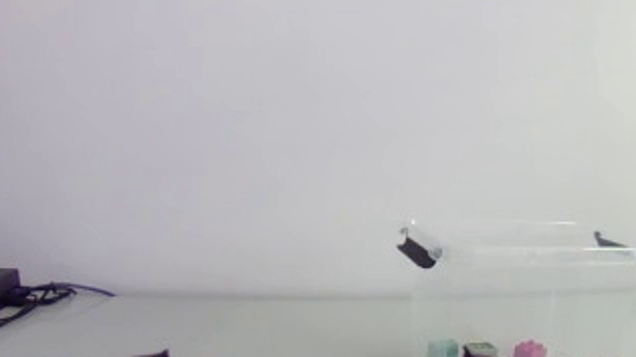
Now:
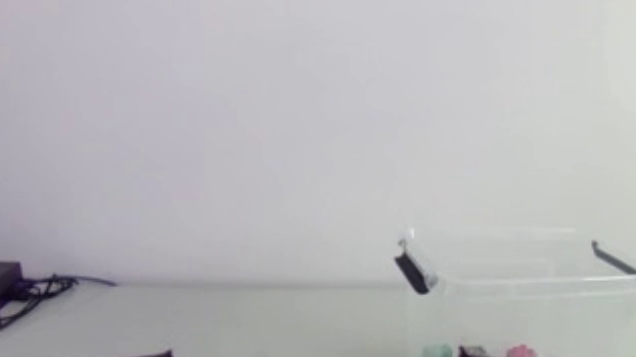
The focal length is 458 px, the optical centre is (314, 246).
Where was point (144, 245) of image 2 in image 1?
[143, 254]
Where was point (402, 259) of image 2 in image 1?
[406, 244]
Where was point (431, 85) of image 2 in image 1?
[428, 95]
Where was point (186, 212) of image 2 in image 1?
[186, 221]
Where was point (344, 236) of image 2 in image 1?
[344, 247]
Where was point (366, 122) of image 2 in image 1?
[365, 131]
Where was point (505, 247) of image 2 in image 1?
[507, 241]
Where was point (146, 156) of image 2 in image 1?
[148, 164]
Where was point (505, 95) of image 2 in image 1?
[501, 105]
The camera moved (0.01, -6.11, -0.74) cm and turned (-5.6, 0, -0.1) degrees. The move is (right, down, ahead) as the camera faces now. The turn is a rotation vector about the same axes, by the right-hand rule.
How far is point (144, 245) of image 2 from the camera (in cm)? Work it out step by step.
Same point in image 1: (143, 254)
Lens distortion: too large to triangulate
Estimated depth ~ 80.5 cm
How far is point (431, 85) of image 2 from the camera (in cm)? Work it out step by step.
Same point in image 1: (428, 95)
Lens distortion: too large to triangulate
Estimated depth ~ 74.0 cm
